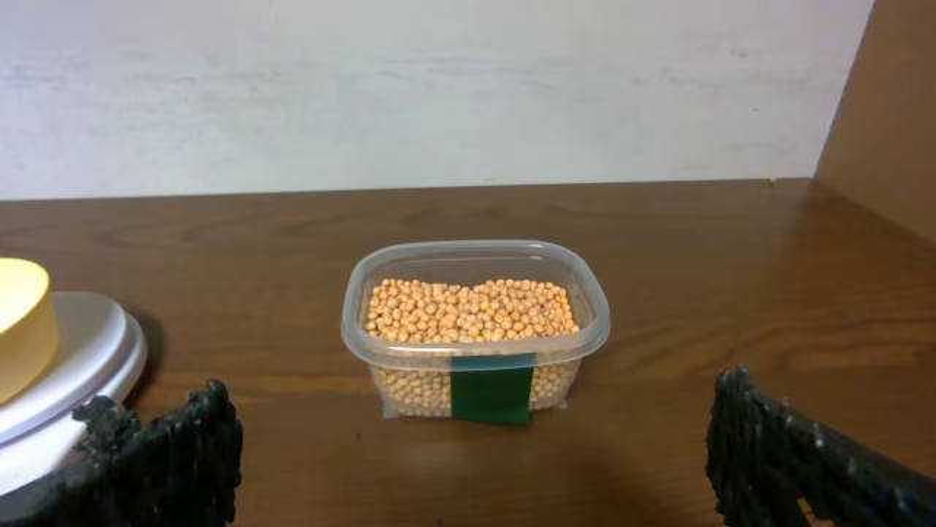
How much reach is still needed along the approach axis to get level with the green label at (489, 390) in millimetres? Around 148mm to go.
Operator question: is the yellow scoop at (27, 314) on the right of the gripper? no
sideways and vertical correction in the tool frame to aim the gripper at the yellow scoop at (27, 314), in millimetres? Move 238mm to the left and 61mm down.
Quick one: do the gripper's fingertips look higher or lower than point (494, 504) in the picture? In the picture, the gripper's fingertips appear higher than point (494, 504).
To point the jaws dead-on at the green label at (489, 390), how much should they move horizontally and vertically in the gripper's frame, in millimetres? The gripper should go 14mm to the right and 111mm down.
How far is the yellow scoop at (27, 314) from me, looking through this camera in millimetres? About 255mm.
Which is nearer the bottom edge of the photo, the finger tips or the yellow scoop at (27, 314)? The finger tips are closer to the bottom edge than the yellow scoop at (27, 314).
